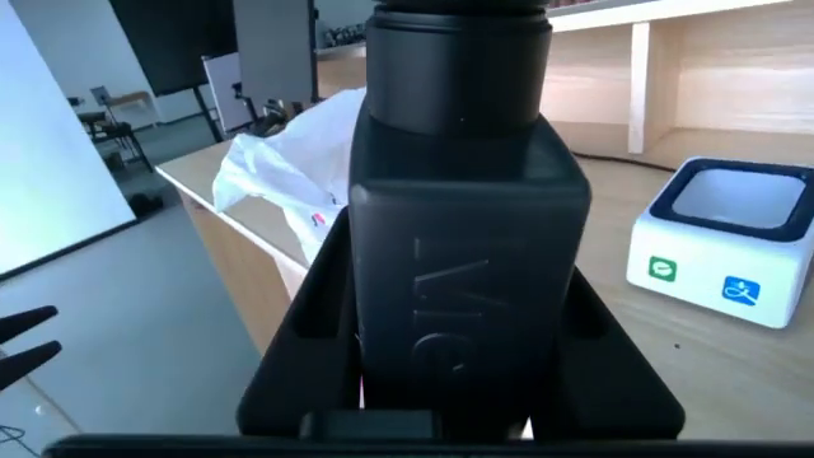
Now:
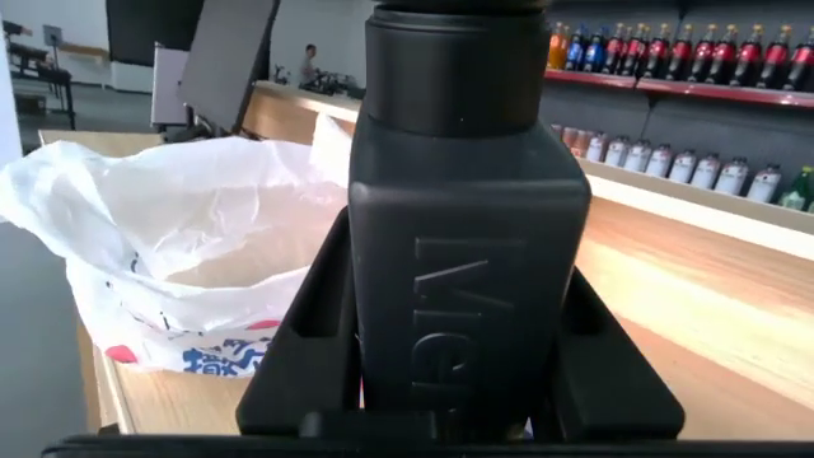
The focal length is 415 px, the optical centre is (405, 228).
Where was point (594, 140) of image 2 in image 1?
out of view
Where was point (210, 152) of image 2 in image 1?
[329, 114]
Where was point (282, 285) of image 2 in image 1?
hidden
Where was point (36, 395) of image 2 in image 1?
[227, 382]
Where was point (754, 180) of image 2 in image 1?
out of view
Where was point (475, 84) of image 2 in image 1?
on the gripper
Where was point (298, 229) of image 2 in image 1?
hidden
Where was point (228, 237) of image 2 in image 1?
hidden
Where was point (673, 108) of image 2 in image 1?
out of view
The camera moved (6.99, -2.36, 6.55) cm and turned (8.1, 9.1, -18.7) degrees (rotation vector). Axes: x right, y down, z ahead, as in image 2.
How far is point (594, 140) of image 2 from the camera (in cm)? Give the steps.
Same point in image 1: out of view, so can't triangulate
Depth by eye ≈ 198.1 cm
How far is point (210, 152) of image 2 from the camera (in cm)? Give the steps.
Same point in image 1: (329, 114)
Lens distortion: small
Without the rotation = (329, 114) rotated by (-8.1, -9.1, 18.7) degrees = (295, 143)
Parallax in x = 295 - 210 = 85 px
Pixels from centre = 295 - 405 = -110 px
Depth = (focal length × move right - pixels from centre × move ahead) / parallax = (415 × 6.99 - (-110) × 6.55) / 85 = (2900.85 - (-720.5)) / 85 = 3621.35 / 85 = 42.6 cm
